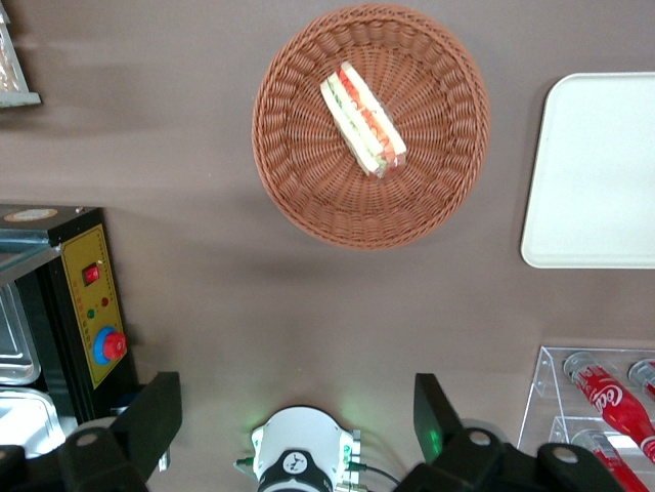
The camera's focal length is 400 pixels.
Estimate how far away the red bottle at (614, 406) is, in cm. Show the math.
Actual size ≈ 5.4 cm
Endpoints: (603, 419), (629, 391)
Size in the image = √((629 − 603)² + (419 − 391)²) = 38 px
Depth = focal length × actual size ÷ size in the image = 400 × 5.4 ÷ 38 = 56.8 cm
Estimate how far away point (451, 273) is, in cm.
60.9
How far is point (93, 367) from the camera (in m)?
0.58
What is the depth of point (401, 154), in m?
0.43
